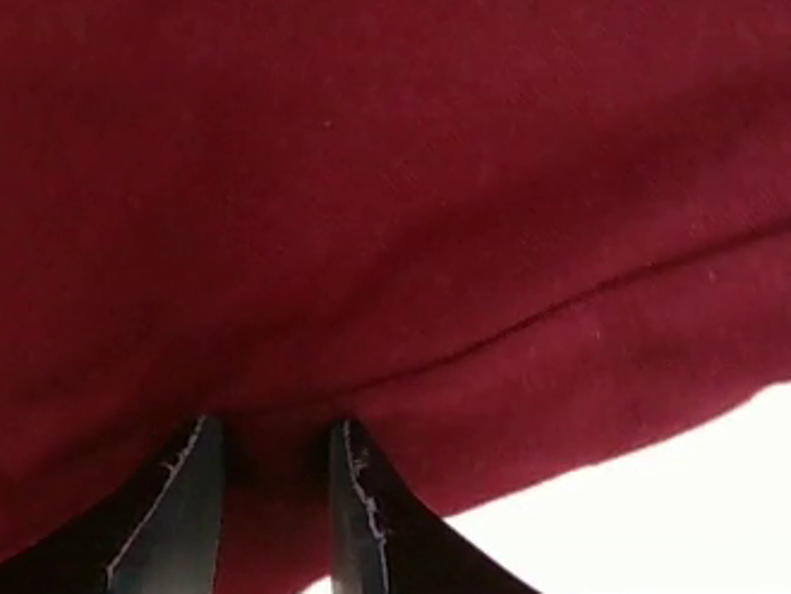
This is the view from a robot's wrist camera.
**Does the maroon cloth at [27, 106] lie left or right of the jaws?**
left

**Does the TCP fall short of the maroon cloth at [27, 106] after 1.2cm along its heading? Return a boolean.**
true

